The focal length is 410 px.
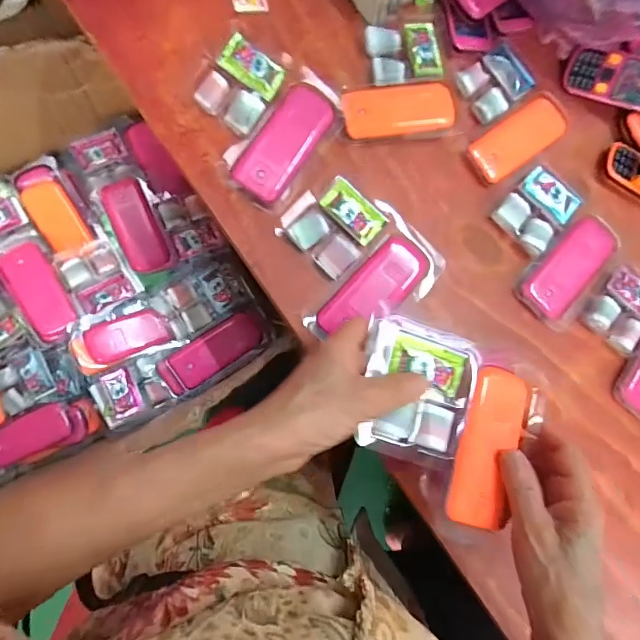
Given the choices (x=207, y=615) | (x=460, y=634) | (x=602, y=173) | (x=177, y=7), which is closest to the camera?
(x=207, y=615)

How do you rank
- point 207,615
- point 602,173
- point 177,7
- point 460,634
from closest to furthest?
1. point 207,615
2. point 177,7
3. point 602,173
4. point 460,634

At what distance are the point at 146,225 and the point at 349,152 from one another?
26.0 cm

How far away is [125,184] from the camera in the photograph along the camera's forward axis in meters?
0.47

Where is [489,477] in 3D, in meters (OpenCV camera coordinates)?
(0.113, 0.105, 0.271)

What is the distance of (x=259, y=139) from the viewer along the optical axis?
1.120 ft

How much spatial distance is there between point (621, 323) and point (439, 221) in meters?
0.20

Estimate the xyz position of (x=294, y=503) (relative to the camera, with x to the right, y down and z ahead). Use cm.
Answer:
(-2.6, 18.5, 41.0)

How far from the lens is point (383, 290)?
34.2 cm

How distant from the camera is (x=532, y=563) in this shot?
24.0cm

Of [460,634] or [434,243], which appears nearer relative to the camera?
[434,243]

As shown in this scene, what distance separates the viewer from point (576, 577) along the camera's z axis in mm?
231

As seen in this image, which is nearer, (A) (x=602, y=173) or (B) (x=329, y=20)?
(B) (x=329, y=20)

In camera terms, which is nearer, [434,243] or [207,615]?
[207,615]

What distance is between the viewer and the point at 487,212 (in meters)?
0.39

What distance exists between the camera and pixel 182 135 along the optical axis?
34.6 centimetres

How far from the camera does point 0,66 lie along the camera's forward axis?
40.0cm

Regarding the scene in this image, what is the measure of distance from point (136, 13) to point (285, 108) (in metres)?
0.16

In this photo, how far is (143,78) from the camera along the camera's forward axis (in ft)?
1.14

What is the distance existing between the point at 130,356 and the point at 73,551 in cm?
29.0

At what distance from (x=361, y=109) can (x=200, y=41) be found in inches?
6.10

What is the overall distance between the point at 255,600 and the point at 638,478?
0.37 metres

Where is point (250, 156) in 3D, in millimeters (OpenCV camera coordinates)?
(-58, -136, 340)
